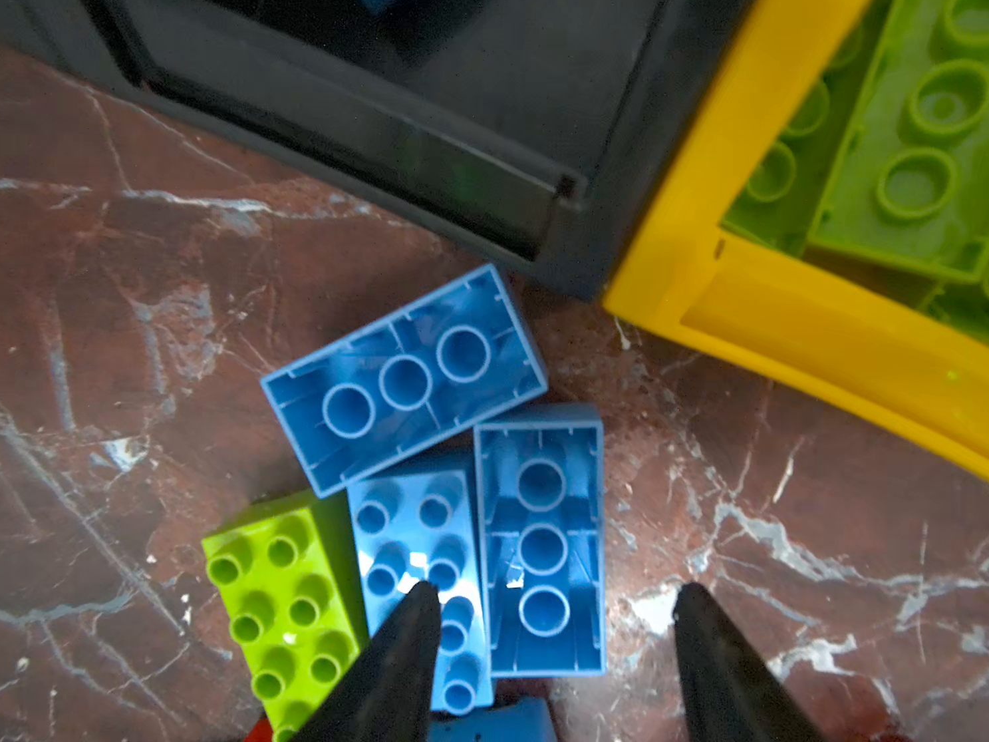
(1) Along its longest axis, how long is the blue lego seen at 437,366? Report lengths in inches.
Solution: 2.5 in.
(2) teleop here, will the blue lego seen at 437,366 fit between the pads at 2 in open? Answer yes or no.
Solution: Yes.
